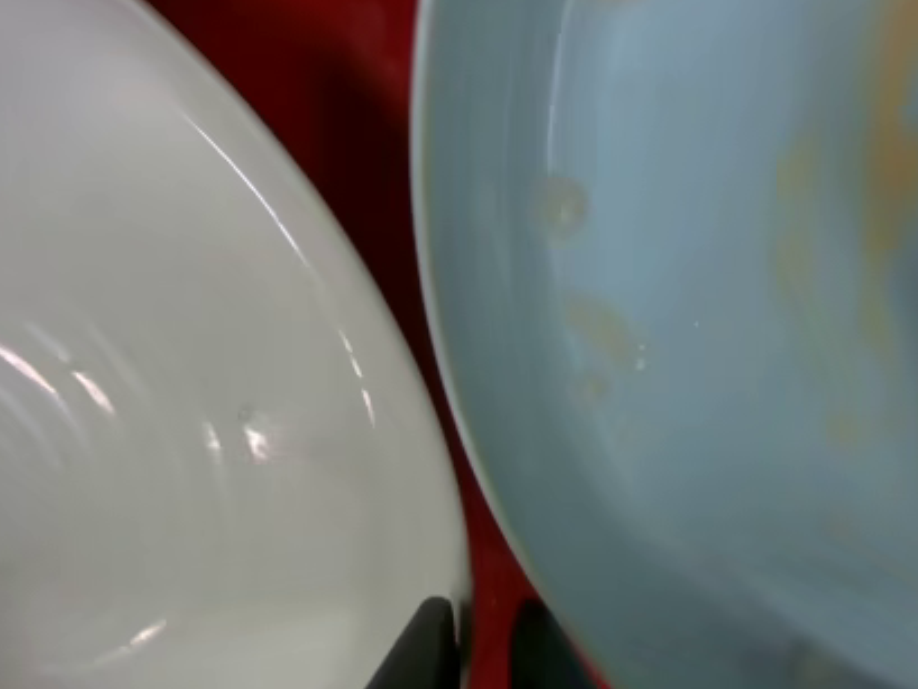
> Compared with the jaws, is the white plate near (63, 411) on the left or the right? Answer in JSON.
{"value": "left"}
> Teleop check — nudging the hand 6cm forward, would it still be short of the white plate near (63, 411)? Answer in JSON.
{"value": false}
